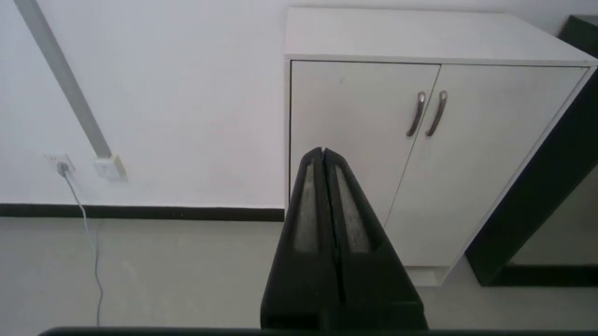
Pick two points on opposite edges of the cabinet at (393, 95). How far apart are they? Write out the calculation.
True size ≈ 57.5 cm
Edge pixels: (288, 24), (514, 178)
Size in the image = √((514 - 288)² + (178 - 24)²) = 273 px
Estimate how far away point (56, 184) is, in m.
1.04
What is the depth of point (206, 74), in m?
0.78
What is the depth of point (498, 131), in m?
0.58
